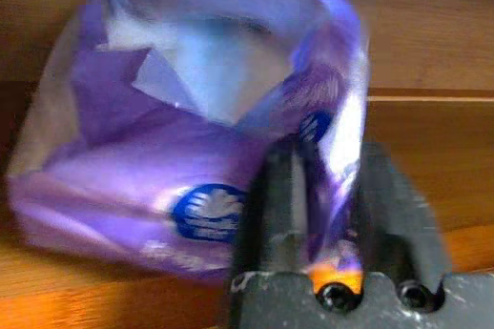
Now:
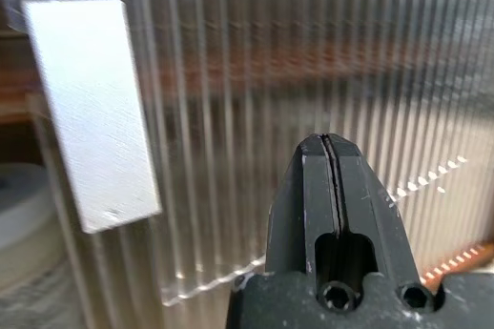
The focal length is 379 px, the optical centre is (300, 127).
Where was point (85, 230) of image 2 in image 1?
out of view
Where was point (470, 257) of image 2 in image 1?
out of view
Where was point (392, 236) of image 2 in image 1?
on the gripper
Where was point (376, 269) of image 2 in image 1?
on the gripper
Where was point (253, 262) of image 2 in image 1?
out of view
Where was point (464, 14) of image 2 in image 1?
out of view
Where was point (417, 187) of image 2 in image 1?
out of view
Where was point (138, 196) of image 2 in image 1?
out of view
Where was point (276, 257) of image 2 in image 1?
on the gripper
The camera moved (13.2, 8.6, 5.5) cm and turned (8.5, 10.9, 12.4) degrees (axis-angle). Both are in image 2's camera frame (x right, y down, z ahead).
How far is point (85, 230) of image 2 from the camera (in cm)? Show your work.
Same point in image 1: out of view, so can't triangulate
Depth: about 10.7 cm
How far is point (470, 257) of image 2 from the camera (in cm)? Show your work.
Same point in image 1: out of view, so can't triangulate
Depth: about 25.2 cm
